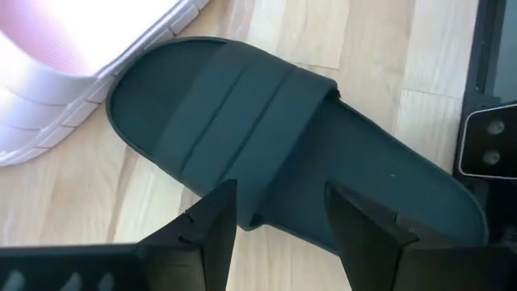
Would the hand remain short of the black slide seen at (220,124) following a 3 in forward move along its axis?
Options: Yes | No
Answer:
No
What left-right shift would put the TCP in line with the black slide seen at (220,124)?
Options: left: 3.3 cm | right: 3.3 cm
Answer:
left: 3.3 cm
